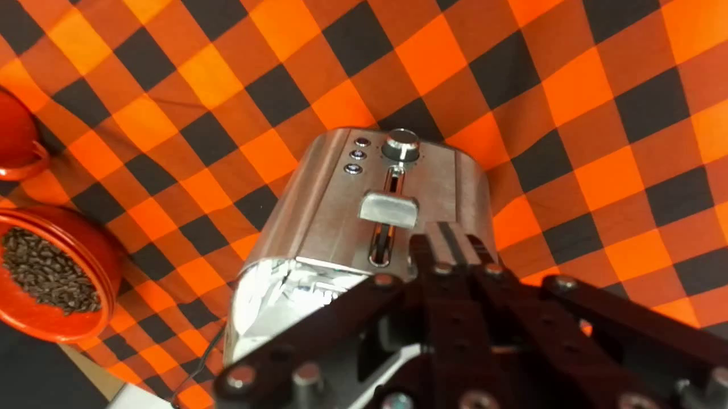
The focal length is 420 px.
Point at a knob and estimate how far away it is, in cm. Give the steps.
Position in the image: (402, 145)
Edge pixels: (382, 145), (419, 145)
Size in the image = 419 - 382 = 37 px
Real size: about 2.5 cm
Depth = focal length * real size / size in the image = 420 * 2.5 / 37 = 28.4 cm
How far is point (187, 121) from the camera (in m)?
0.367
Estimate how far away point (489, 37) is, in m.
0.288
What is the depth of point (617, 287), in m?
0.367
